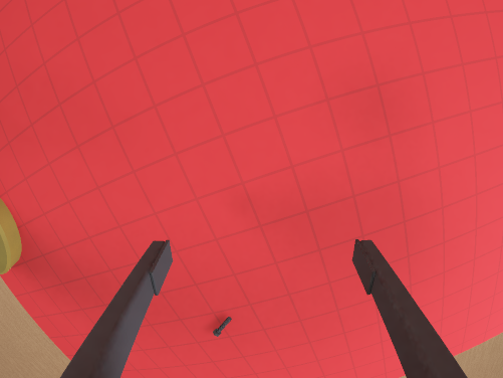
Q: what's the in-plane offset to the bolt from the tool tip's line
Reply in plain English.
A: 0.035 m left and 0.124 m down in the tool frame.
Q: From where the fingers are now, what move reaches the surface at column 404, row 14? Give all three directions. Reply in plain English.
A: The surface at column 404, row 14 is 0.085 m right, 0.114 m up and 0.071 m forward.
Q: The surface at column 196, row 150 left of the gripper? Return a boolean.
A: True
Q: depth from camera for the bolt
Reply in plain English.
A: I'd estimate 0.239 m.
